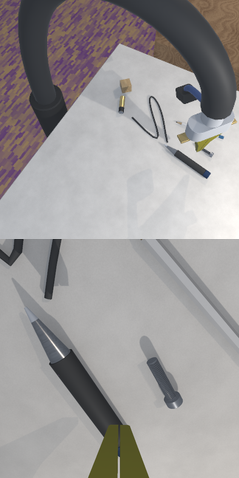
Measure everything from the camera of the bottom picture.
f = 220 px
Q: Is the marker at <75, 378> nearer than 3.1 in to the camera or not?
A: Nope
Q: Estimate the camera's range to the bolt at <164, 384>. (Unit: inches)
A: About 6.0 in
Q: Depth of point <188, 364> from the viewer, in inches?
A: About 6.1 in
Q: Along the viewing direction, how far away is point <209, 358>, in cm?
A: About 15.4 cm
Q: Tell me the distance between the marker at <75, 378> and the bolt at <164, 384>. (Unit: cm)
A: About 6.1 cm
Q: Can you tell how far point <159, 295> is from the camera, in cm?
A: About 13.5 cm
